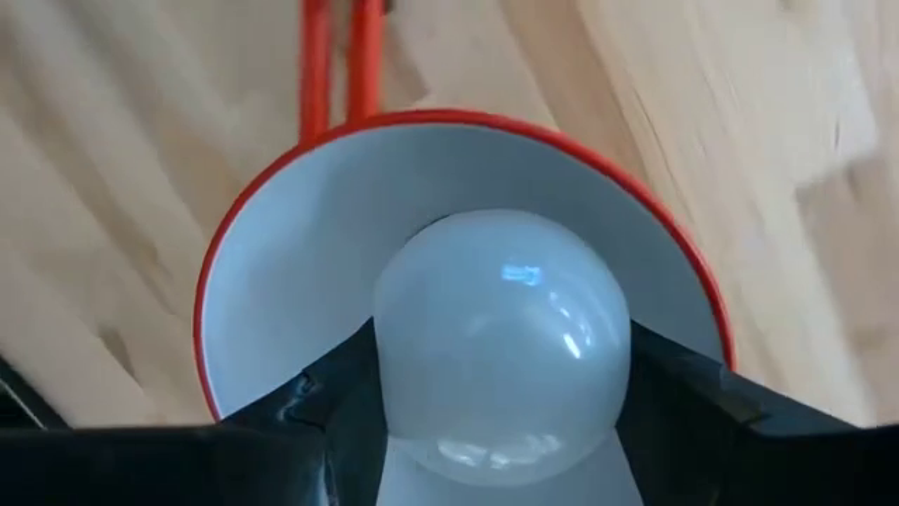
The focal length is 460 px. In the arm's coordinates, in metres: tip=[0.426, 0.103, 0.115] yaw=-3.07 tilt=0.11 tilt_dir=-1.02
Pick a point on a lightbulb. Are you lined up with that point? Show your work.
Lightbulb: pixel (502, 338)
Where the gripper would land: (502, 331)
Gap right in the image ≈ -0.001 m
Gap up in the image ≈ 0.009 m
Image right, in the arm's axes = (cos(yaw), sin(yaw)) = (cos(-3.07), sin(-3.07)) = (-0.997, -0.072)
Image up, in the arm's axes = (-sin(yaw), cos(yaw)) = (0.072, -0.997)
Move = gap right × image right + gap up × image up = -0.001 × (-0.997, -0.072) + 0.009 × (0.072, -0.997) = (0.002, -0.009) m
Target = tip + move = (0.426, 0.103) + (0.002, -0.009) = (0.428, 0.094) m
Length of the move = √(0.002² + (-0.009)²) = 0.009 m
Lined up (within 0.02 m)? 0.009 < 0.02, so yes
